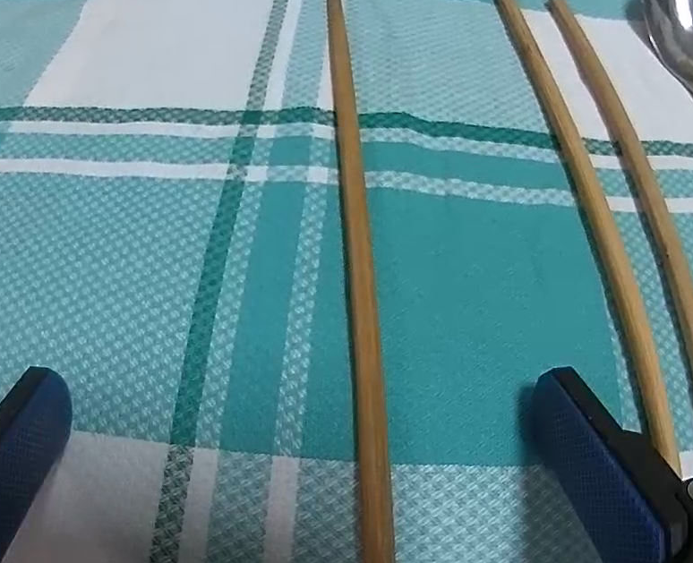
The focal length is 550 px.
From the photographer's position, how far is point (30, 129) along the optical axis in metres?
0.15

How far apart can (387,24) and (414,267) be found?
0.10m

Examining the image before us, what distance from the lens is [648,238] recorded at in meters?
0.14

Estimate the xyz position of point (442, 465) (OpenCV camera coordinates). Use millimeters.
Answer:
(20, 38, 107)

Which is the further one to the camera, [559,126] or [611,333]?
[559,126]

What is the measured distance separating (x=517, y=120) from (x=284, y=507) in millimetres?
127

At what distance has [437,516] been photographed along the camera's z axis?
3.99 inches

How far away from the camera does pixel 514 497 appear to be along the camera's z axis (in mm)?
104

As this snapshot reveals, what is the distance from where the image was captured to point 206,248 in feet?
0.43

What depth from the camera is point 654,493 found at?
7.1cm

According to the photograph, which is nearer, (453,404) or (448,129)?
(453,404)

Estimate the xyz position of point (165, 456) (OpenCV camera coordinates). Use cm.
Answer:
(-3.6, 3.6, 10.4)

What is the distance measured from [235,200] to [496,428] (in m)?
0.08

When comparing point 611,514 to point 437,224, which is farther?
point 437,224

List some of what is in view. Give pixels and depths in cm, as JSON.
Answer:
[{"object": "metal spoon", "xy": [682, 38], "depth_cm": 17.6}, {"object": "teal plaid tablecloth", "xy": [122, 252], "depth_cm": 12.8}]

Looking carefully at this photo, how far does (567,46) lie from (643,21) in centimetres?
5.6

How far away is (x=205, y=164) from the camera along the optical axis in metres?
0.14

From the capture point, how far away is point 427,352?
12.0 cm
